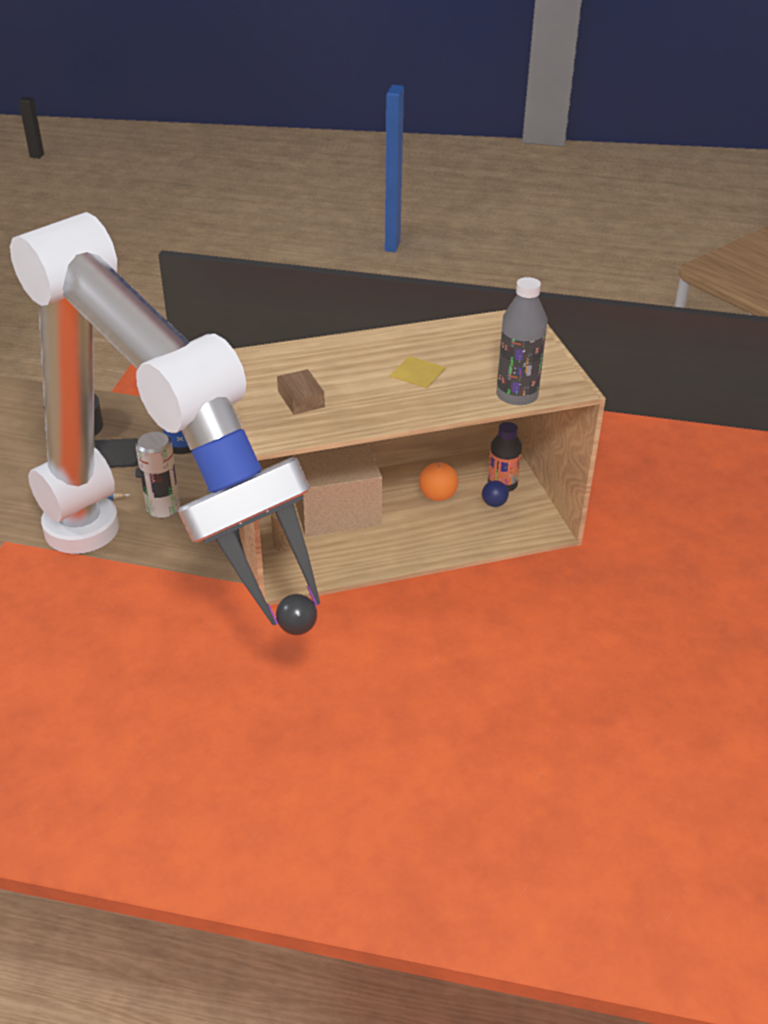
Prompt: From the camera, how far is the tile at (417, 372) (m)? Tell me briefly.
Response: Maybe 1.58 m.

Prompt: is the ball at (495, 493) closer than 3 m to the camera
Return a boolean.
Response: true

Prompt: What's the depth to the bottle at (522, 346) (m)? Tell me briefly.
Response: Roughly 1.47 m.

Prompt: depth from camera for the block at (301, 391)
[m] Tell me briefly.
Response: Depth: 1.50 m.

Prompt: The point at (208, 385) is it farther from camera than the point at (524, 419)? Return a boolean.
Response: false

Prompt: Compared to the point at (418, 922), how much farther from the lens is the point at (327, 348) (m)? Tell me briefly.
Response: 0.40 m.

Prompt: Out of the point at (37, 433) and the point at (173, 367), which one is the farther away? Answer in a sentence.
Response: The more distant is the point at (37, 433).

